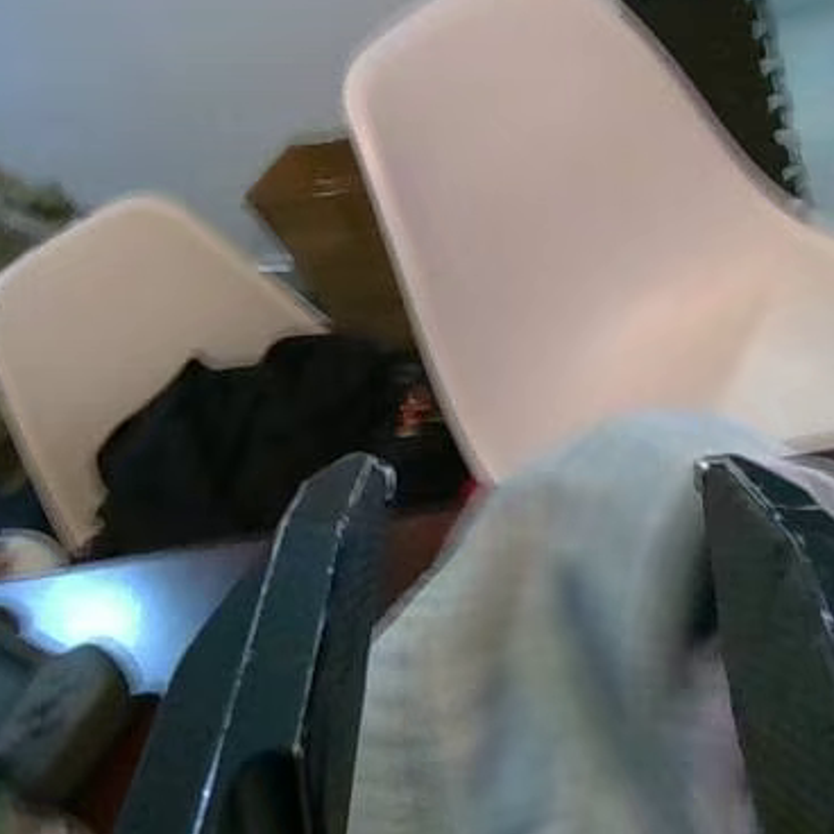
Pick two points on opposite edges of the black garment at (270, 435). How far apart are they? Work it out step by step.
Real span ~ 31.4 cm
Endpoints: (98, 464), (427, 410)
Span in the image = sqrt((427 - 98)**2 + (464 - 410)**2) = 333 px
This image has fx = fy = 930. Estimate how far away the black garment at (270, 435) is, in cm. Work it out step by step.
Distance from the camera = focal length * real span / span in the image = 930 * 31.4 / 333 = 87.7 cm
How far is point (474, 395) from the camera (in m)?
0.820
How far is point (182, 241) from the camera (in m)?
0.858
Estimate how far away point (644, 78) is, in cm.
84.4
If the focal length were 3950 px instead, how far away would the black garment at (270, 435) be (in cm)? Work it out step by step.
Distance from the camera = focal length * real span / span in the image = 3950 * 31.4 / 333 = 372.5 cm
